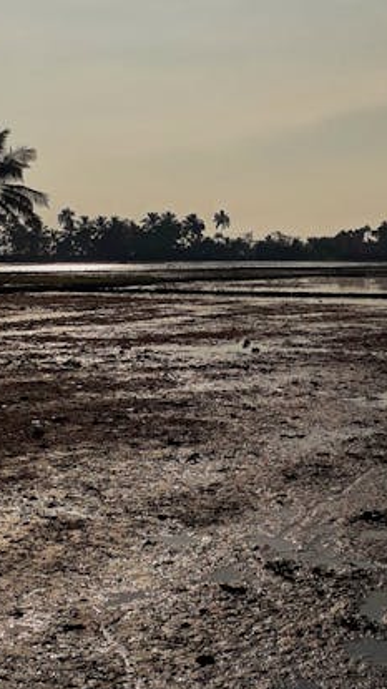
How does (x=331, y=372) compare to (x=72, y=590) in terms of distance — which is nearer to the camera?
(x=72, y=590)

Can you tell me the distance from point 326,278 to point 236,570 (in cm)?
6022

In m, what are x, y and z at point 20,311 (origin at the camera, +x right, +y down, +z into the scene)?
(-5.94, -1.16, 35.74)

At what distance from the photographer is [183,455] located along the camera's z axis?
1096 cm

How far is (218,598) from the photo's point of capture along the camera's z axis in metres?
6.46

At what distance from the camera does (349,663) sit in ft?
17.9

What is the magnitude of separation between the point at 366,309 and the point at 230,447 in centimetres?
2414

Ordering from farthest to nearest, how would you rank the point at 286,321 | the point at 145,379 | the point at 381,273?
the point at 381,273
the point at 286,321
the point at 145,379

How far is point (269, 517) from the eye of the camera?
8392mm

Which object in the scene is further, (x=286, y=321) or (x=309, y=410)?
(x=286, y=321)

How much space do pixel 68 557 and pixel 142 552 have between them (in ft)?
1.70

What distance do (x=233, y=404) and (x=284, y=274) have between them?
61.2 m

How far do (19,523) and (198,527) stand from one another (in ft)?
4.64

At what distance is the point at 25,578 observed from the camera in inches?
272

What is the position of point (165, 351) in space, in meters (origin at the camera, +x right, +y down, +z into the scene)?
(-0.59, 0.13, 21.85)

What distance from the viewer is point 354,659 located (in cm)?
550

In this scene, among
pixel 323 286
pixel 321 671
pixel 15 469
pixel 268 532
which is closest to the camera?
pixel 321 671

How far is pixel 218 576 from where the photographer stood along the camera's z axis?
6.89 metres

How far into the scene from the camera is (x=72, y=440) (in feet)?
38.6

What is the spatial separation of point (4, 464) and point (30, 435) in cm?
150

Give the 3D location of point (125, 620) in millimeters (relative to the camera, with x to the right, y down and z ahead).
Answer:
(-392, 1605, 6141)

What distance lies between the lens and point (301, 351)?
21.5 m
